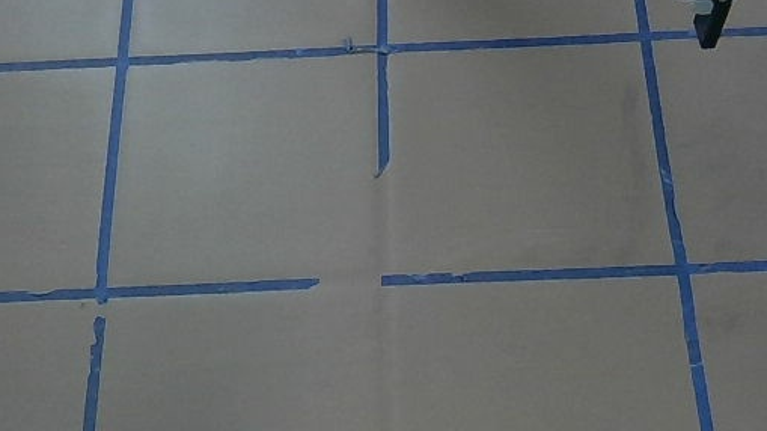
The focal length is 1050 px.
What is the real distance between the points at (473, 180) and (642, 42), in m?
0.214
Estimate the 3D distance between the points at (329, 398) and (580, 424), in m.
0.200
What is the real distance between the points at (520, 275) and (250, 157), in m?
0.263
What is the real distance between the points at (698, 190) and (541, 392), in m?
0.231
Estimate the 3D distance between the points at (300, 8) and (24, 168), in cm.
29.8
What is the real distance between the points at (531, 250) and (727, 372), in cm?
18.5
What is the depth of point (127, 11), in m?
1.019
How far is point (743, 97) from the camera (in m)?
0.943
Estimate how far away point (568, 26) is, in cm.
98.1
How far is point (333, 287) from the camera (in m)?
0.883
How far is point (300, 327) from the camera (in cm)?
86.8
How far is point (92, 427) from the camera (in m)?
0.847
